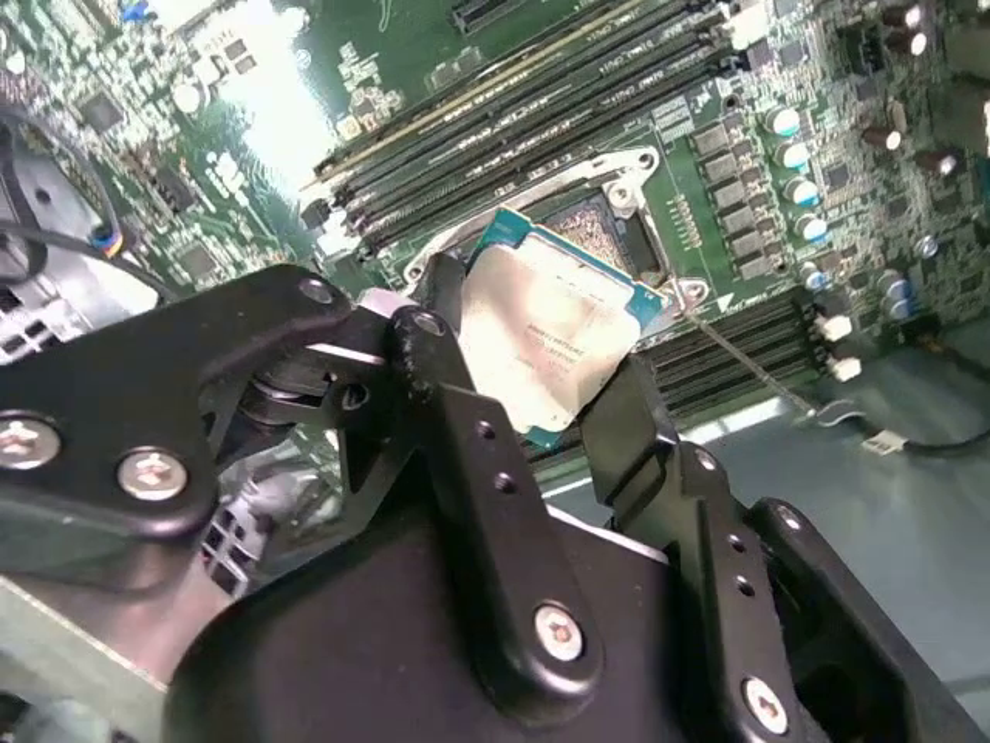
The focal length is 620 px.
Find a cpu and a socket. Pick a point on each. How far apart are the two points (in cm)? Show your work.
Cpu: at (546, 339), depth ≈ 14.6 cm
Socket: at (596, 234), depth ≈ 22.6 cm
Offset across the image ≈ 4.9 cm
Depth offset = 22.6 - 14.6 = 8.0 cm
Straight-line distance = √(offset across the image² + depth offset²) = √(4.9² + 8.0²) = 9.4 cm
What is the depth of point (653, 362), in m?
0.26
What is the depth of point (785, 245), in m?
0.23
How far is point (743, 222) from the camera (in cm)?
21.9
